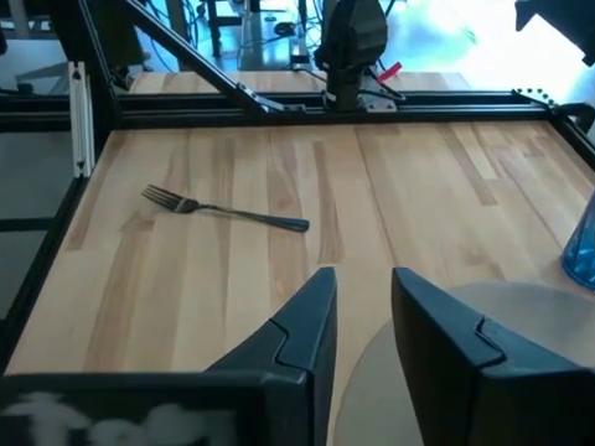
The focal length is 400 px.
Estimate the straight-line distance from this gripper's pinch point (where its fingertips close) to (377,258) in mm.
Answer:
360

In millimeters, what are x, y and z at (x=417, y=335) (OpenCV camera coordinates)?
(27, 25, 90)

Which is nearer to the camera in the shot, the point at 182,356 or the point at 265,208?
the point at 182,356

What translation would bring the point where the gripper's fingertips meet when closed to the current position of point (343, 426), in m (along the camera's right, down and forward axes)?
(0.019, 0.152, 0.228)

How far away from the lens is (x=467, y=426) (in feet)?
0.217

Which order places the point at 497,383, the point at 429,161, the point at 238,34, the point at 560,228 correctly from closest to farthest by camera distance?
the point at 497,383 → the point at 560,228 → the point at 429,161 → the point at 238,34

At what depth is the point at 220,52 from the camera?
8.501 ft

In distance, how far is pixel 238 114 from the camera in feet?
2.107

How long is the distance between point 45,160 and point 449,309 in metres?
0.642

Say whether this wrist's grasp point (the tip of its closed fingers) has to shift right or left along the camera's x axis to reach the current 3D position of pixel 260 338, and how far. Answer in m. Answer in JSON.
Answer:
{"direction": "left", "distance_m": 0.027}

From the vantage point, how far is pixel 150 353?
38.5 centimetres

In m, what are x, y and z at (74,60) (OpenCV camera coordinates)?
(-0.292, -0.215, 0.556)

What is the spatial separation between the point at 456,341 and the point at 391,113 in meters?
0.624

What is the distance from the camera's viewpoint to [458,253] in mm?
464

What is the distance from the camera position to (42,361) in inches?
15.07

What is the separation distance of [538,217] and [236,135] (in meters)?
0.447

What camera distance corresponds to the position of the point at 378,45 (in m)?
0.565

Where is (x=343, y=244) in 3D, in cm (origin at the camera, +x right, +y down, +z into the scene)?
(5.6, 2.5, 47.6)

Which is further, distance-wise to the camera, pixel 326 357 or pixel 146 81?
pixel 146 81

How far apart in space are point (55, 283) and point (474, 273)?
0.451m

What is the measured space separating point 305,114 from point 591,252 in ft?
1.423

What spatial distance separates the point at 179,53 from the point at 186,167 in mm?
154

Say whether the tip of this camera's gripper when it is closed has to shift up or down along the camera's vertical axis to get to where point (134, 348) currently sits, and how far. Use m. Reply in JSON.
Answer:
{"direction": "down", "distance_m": 0.099}

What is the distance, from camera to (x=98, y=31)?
549 millimetres

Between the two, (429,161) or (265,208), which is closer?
(265,208)

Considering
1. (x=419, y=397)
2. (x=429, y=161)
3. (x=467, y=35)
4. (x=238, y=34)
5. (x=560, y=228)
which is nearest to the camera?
(x=419, y=397)

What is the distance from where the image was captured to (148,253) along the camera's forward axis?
47.0cm
